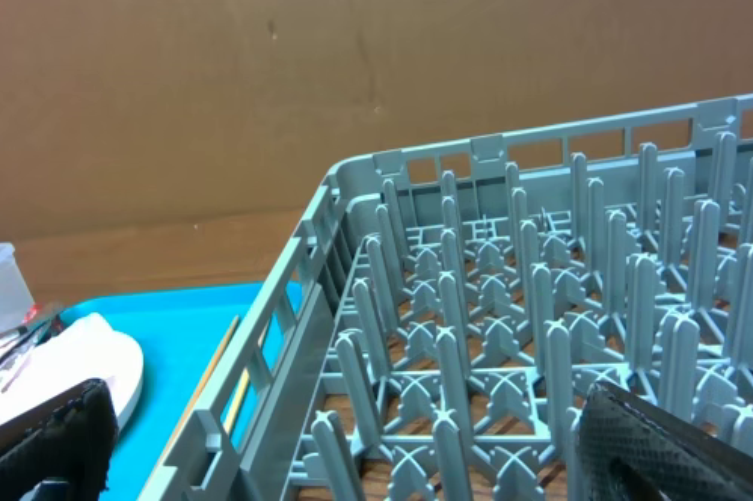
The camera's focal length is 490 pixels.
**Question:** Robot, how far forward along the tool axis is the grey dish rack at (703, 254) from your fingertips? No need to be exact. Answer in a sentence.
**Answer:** The grey dish rack is 19 cm ahead.

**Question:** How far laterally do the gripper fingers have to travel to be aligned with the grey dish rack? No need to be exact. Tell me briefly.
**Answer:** Roughly 22 cm right for the grey dish rack.

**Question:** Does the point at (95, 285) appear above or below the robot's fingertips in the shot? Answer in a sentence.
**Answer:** In the shot, the point at (95, 285) is above the robot's fingertips.

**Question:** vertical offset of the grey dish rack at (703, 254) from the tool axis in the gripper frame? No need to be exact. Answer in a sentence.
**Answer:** The gripper should go 7 cm down.

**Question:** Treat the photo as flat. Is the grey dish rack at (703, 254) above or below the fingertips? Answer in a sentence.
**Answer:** The grey dish rack at (703, 254) appears above the fingertips in the photo.

